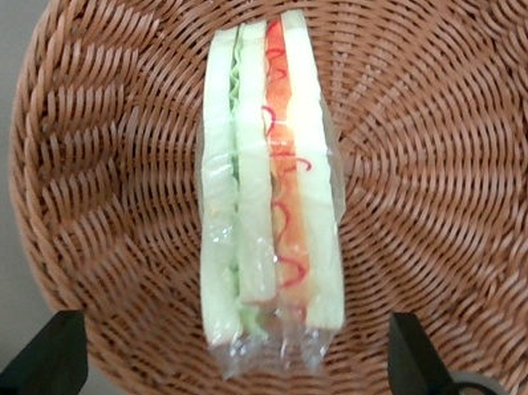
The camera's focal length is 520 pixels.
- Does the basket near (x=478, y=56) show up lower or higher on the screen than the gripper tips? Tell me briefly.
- In the image, the basket near (x=478, y=56) appears higher than the gripper tips.
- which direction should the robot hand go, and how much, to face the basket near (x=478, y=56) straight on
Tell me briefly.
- Slide 11.6 cm right and 8.6 cm up.
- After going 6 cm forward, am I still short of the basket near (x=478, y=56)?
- yes
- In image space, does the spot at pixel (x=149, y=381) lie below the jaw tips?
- Yes.
